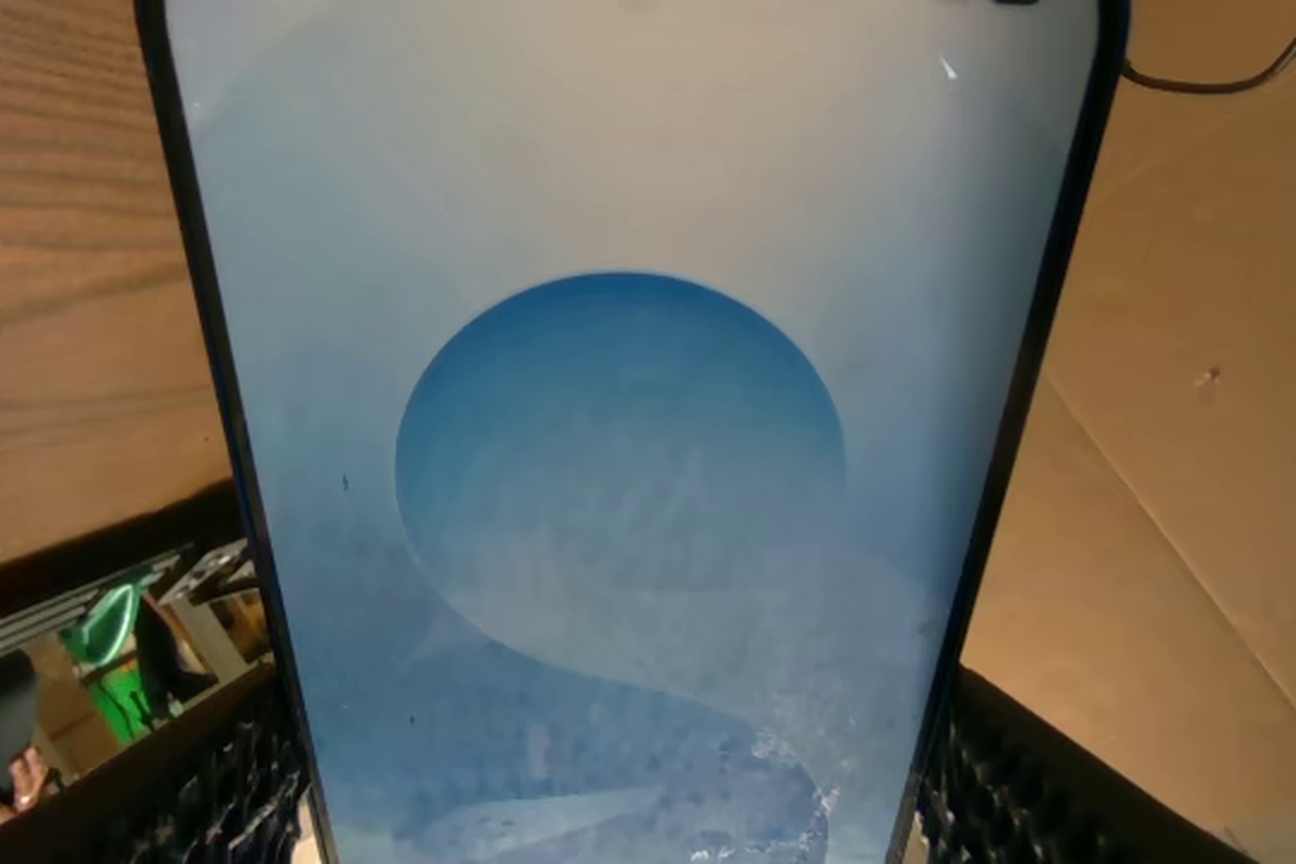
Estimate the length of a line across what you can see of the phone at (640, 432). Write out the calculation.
Actual span ≈ 7.4 cm
Opposite edges: (229, 432), (1018, 432)
Span in pixels = 1018 − 229 = 789 px
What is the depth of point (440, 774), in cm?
8.7
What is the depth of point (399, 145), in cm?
6.2
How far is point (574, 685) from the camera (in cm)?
8.3
